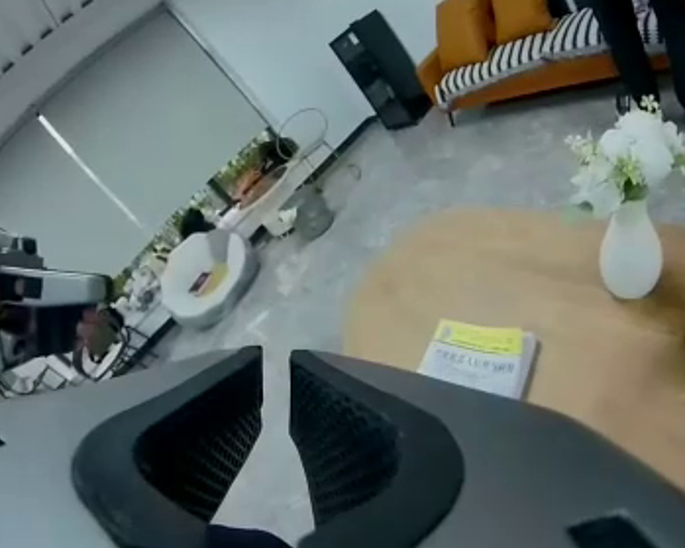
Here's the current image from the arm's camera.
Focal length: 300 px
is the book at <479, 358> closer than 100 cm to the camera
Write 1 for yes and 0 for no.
1
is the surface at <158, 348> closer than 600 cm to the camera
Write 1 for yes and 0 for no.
1
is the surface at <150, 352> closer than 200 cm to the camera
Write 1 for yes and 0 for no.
0
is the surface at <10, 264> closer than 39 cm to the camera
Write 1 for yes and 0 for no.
1
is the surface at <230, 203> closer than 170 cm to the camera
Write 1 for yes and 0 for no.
0
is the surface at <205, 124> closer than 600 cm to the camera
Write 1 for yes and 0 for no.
1
